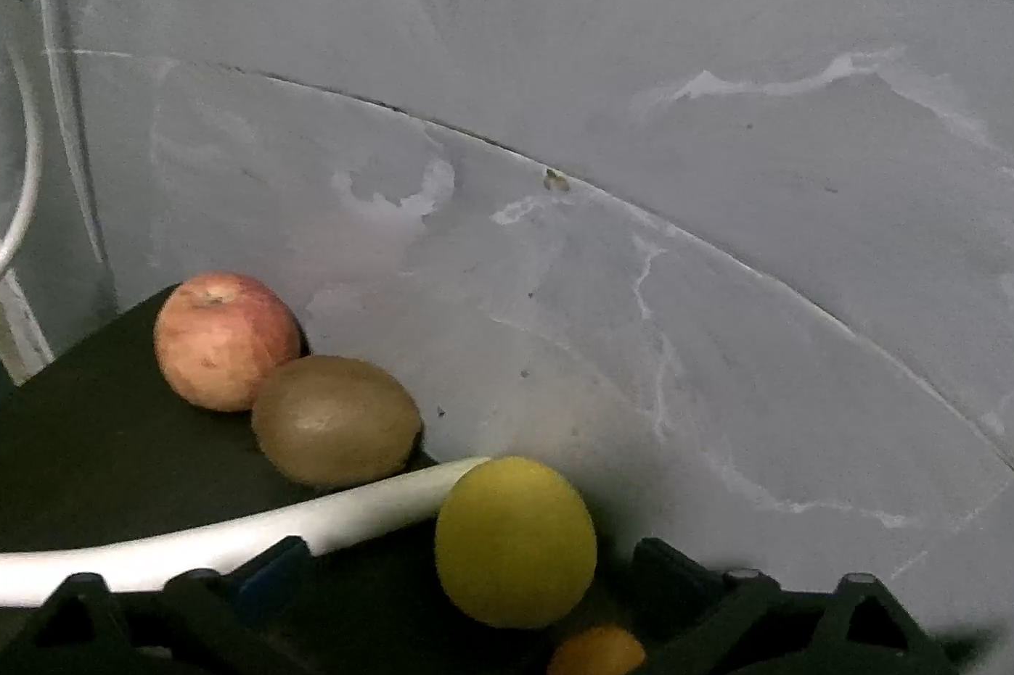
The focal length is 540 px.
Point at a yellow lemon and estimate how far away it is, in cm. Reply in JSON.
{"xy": [514, 541], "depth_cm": 16.5}
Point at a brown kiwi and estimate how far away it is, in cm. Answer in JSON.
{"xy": [336, 418], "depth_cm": 19.3}
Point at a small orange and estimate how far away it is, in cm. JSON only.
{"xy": [594, 657], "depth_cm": 15.6}
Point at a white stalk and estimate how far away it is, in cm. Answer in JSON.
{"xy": [198, 549], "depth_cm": 17.1}
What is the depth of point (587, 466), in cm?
19.0
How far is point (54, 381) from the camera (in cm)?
23.1
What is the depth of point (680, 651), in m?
0.07
